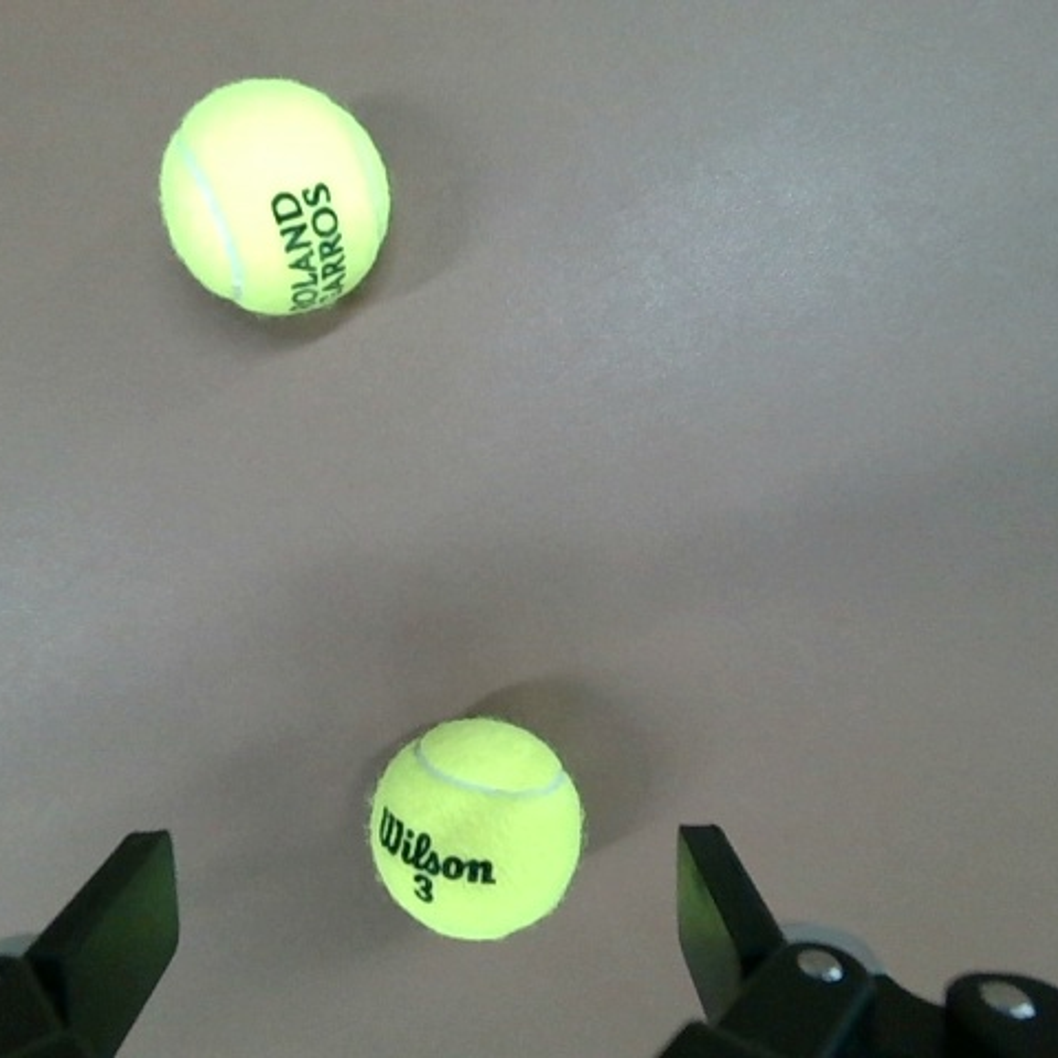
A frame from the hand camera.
**Question:** What's the actual width across the ball marked Wilson? Answer in cm.
**Answer:** Approximately 6.5 centimetres.

**Question:** How much jaw opening does the ball marked Roland Garros require? Answer in cm.
**Answer:** About 6.6 centimetres.

**Question:** Can you tell how far the ball marked Wilson is from the camera? Answer in cm.
**Answer:** 24.7 centimetres or so.

